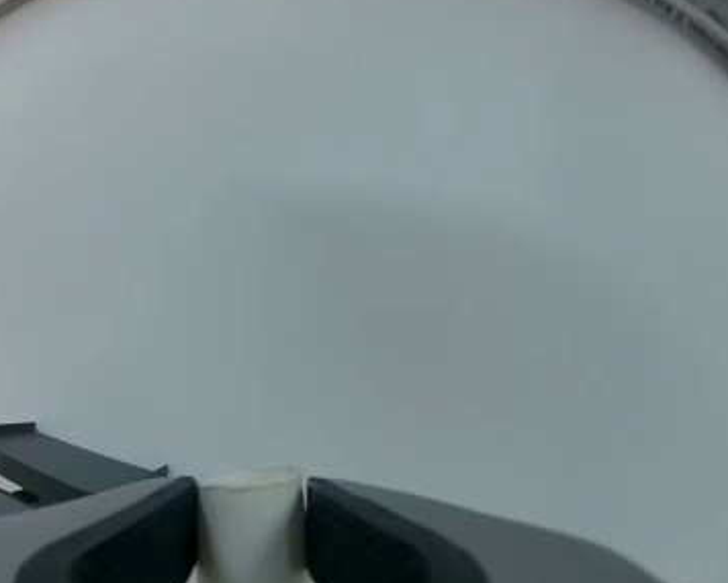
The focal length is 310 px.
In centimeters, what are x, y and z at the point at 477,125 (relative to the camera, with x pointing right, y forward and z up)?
(13.1, 33.7, 17.8)

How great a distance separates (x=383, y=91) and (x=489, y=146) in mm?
127

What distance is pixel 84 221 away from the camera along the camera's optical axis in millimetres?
247

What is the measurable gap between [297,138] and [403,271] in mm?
171

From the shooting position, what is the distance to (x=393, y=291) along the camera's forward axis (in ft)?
0.89

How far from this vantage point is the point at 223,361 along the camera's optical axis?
23.2cm

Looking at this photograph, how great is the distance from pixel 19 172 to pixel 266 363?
0.45m

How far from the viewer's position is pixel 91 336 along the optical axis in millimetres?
214

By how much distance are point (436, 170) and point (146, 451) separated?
0.38 meters

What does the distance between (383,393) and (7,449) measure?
0.31m

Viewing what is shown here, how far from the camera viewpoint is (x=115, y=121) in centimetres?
28.2

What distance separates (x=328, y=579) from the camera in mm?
76

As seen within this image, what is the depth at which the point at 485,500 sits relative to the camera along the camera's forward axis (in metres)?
0.23

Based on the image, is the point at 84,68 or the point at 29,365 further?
the point at 84,68

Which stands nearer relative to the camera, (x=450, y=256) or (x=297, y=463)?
(x=297, y=463)

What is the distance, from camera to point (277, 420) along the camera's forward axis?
0.23 meters

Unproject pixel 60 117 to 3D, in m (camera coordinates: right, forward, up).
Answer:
(-0.405, 0.276, 0.278)

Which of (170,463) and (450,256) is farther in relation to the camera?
(450,256)

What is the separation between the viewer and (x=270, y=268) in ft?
0.86

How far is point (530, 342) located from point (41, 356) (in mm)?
479

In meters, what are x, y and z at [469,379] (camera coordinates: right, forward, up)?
(0.089, 0.259, -0.070)
